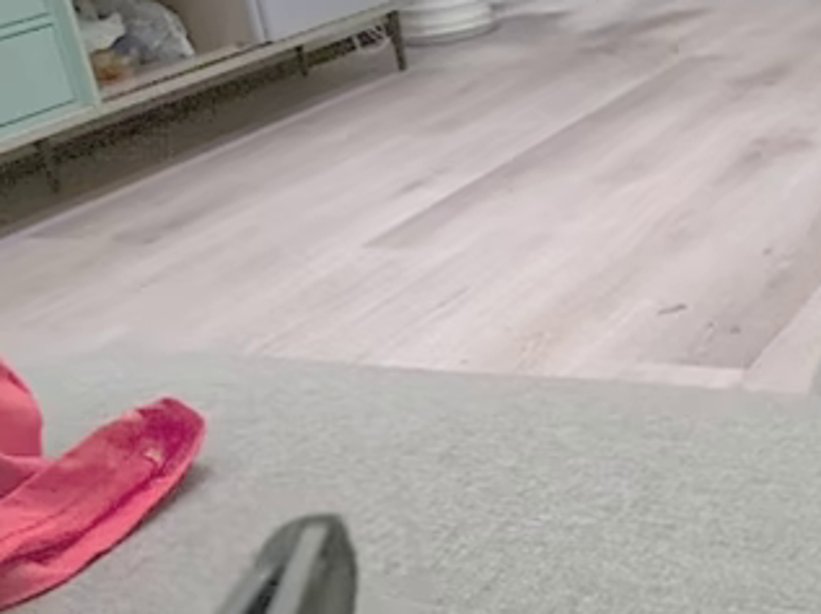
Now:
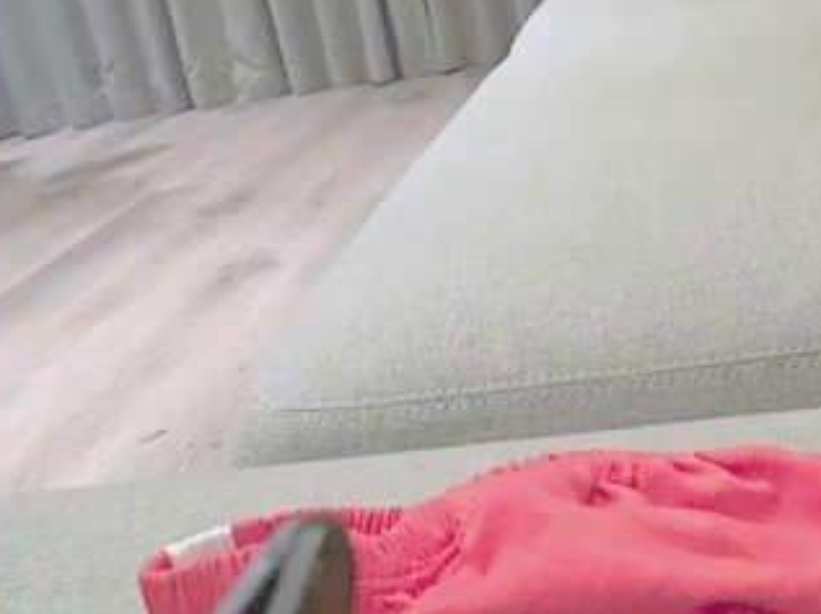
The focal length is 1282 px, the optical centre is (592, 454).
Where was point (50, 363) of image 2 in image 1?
[577, 218]
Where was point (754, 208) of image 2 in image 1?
out of view
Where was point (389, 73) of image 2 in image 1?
out of view
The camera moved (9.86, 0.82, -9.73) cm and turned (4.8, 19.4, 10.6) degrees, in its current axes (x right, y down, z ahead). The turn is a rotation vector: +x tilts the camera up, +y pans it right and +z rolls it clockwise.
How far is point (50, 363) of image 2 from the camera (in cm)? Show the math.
Match in image 1: (577, 218)
Lens distortion: small
Corrected for the turn = (577, 218) rotated by (-4.8, -19.4, -10.6) degrees = (92, 365)
Shift in x = 92 - 50 = 42 px
Pixels from centre = 92 - 592 = -500 px
Depth = (focal length * move right - pixels from centre * move ahead) / shift = (1282 * 9.86 - (-500) * (-9.73)) / 42 = (12640.52 - 4865) / 42 = 7775.52 / 42 = 185.1 cm
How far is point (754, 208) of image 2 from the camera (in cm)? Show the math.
Match in image 1: out of view, so can't triangulate
Estimated depth: about 70.8 cm
